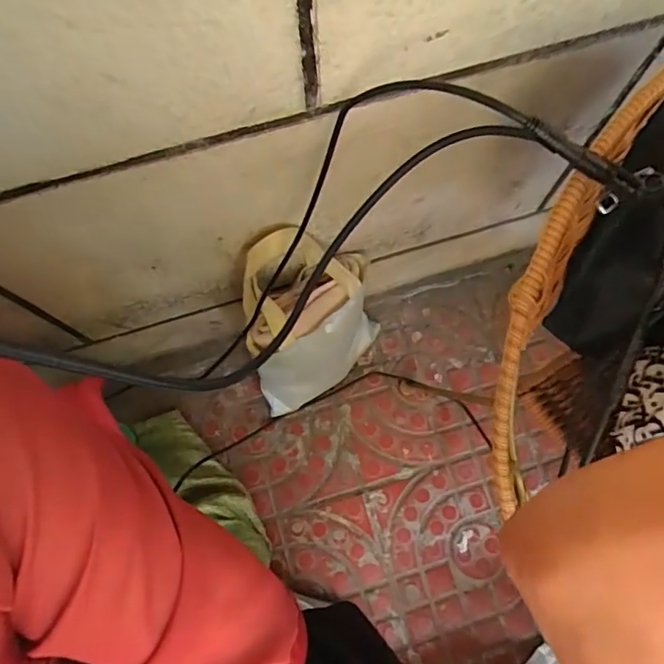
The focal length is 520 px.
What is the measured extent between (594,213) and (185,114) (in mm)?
275

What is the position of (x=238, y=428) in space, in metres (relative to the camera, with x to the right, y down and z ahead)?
(-0.134, 0.138, 0.736)

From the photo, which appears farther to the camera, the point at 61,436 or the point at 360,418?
the point at 360,418

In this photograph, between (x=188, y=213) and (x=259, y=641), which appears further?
(x=188, y=213)

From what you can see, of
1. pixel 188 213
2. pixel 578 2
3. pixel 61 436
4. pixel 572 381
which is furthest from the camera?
pixel 572 381

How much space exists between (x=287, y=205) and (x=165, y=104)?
165mm

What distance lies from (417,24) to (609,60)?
0.187 meters

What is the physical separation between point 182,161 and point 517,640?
70.6cm

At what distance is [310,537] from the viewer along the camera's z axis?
705 mm

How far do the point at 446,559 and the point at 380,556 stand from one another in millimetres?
90

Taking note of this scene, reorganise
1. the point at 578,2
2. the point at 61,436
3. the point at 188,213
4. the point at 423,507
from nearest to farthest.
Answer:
1. the point at 61,436
2. the point at 578,2
3. the point at 188,213
4. the point at 423,507

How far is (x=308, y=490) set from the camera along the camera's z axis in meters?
0.719

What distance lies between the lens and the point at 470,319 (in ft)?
2.539

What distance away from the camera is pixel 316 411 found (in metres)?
0.742

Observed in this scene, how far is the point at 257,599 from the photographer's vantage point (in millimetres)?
257

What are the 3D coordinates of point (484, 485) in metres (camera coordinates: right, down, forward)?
(0.213, 0.215, 0.722)

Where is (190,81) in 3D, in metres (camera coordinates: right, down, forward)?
(-0.086, -0.153, 0.316)

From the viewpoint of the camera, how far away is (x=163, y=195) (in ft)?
1.327

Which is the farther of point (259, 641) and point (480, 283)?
point (480, 283)

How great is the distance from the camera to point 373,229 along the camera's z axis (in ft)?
1.912

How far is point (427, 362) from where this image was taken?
76.0 cm

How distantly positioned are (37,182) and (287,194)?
193 millimetres

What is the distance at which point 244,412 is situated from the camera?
2.439 ft
